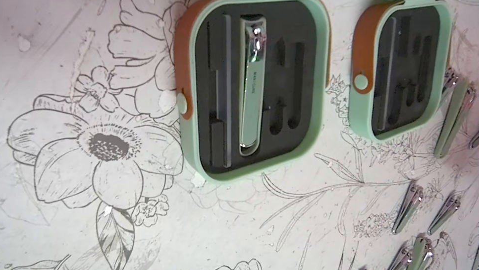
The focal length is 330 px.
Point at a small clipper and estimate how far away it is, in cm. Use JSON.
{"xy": [413, 194], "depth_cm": 36.9}
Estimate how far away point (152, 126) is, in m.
0.20
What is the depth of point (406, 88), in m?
0.30
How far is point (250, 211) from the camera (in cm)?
25.6
